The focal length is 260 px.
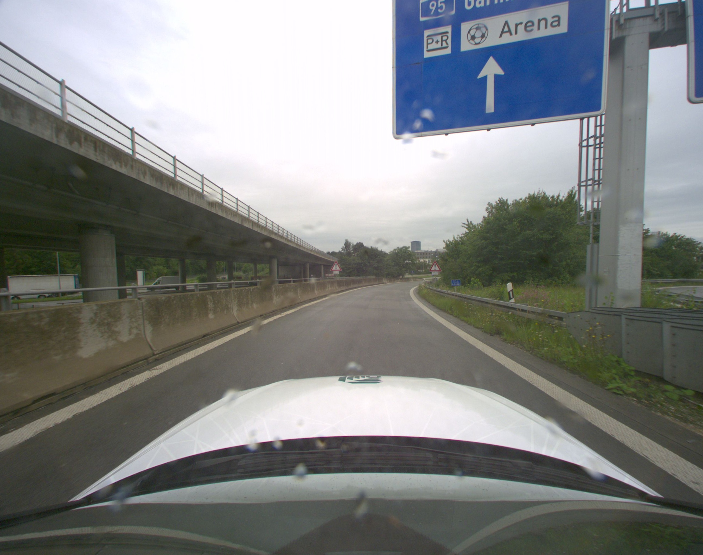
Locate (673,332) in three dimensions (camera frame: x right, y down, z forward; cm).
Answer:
(413, 72, 342)

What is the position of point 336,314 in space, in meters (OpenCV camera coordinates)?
(-0.73, 1.43, 9.89)

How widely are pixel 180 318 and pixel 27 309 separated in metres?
2.49

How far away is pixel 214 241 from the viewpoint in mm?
22268

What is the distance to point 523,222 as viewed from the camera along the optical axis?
67.7ft

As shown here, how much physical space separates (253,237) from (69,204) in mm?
17504

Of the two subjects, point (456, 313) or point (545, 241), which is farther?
point (545, 241)

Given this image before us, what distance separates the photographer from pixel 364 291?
2354 cm

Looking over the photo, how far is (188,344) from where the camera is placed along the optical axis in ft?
17.7

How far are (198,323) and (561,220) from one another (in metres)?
23.5

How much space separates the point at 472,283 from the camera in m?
19.0

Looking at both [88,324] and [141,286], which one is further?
[141,286]

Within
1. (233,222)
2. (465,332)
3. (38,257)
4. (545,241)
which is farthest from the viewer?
(38,257)

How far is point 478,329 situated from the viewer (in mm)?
7438

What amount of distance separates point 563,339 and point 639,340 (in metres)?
1.52

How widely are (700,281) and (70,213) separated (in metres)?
59.4

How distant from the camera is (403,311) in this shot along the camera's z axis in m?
10.9

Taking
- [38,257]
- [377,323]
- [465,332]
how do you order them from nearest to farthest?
[465,332]
[377,323]
[38,257]

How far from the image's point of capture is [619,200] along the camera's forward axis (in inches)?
245

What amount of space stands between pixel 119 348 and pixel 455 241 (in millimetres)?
26223

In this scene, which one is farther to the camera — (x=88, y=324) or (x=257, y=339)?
(x=257, y=339)

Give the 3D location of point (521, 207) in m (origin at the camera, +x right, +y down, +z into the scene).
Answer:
(12.31, -5.04, 19.61)

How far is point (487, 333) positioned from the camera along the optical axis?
6.97 metres
